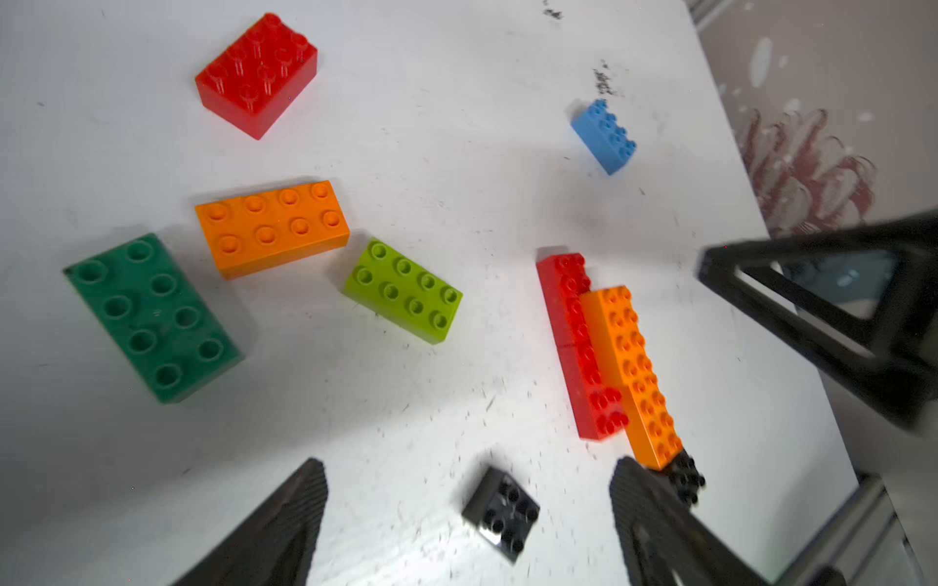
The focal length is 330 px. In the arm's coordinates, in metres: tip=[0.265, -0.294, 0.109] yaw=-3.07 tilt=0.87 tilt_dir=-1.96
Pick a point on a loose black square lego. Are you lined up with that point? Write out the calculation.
Loose black square lego: at (500, 512)
Going straight down, the gripper lands at: (380, 432)
Error right in the image ≈ 0.063 m
Error up in the image ≈ -0.040 m
Image right, in the arm's axes = (cos(yaw), sin(yaw)) = (cos(-3.07), sin(-3.07)) = (-0.997, -0.072)
Image up, in the arm's axes = (-sin(yaw), cos(yaw)) = (0.072, -0.997)
Move = error right × image right + error up × image up = 0.063 × (-0.997, -0.072) + (-0.040) × (0.072, -0.997) = (-0.066, 0.035) m
New position = tip + move = (0.265, -0.294) + (-0.066, 0.035) = (0.199, -0.259) m
Distance to move = √((-0.066)² + 0.035²) = 0.075 m
Lined up (within 0.02 m)? 0.075 ≥ 0.02, so no
